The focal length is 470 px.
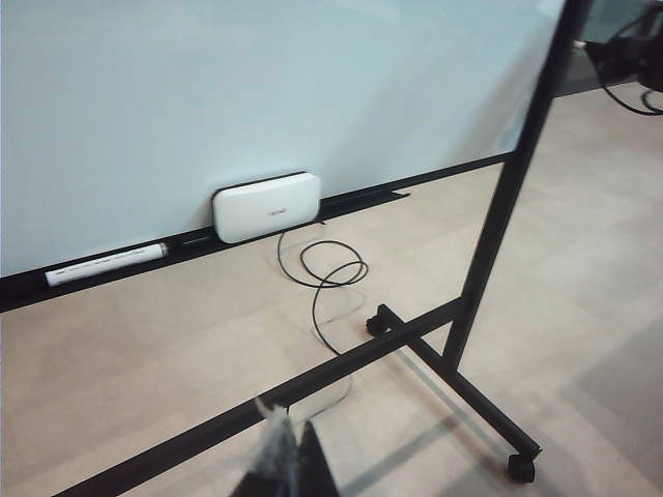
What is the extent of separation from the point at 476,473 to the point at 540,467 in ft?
0.502

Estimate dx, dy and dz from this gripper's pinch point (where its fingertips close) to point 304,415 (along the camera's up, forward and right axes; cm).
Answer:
(-36.0, 103.3, -7.8)

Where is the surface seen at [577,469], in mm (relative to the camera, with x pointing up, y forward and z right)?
(-497, 1066, 535)

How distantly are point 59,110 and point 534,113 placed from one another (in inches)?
26.85

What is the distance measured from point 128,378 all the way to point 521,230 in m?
1.525

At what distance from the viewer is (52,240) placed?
436 mm

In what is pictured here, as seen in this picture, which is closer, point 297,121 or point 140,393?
point 297,121

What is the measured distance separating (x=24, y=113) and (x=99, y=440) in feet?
2.938

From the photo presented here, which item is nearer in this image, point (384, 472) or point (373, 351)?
point (373, 351)

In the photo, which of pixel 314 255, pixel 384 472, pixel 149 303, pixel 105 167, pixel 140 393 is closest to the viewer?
pixel 105 167

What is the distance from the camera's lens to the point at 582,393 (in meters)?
1.250

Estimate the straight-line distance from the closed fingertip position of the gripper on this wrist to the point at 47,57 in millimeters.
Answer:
389

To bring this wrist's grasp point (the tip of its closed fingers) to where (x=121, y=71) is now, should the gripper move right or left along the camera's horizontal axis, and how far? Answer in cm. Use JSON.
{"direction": "left", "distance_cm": 17.4}

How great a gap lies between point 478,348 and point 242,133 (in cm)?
107.8

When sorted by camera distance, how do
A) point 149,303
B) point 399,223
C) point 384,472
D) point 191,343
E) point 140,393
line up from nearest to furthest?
point 384,472 < point 140,393 < point 191,343 < point 149,303 < point 399,223

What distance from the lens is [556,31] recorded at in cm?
70.7

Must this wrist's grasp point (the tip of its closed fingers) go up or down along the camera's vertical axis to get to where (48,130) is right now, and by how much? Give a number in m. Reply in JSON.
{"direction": "up", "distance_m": 0.135}

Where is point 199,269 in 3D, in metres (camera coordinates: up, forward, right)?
(-0.066, 1.555, -0.466)

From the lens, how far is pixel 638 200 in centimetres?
224.0

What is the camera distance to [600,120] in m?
3.176

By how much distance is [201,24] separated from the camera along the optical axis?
0.413m

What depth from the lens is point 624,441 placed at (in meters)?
1.136

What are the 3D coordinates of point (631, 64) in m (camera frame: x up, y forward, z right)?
(0.248, 0.631, 0.389)

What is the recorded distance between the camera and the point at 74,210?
0.433 metres

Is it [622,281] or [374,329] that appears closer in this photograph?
[374,329]

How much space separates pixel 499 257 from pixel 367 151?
128.2 cm

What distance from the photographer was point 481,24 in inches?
24.03
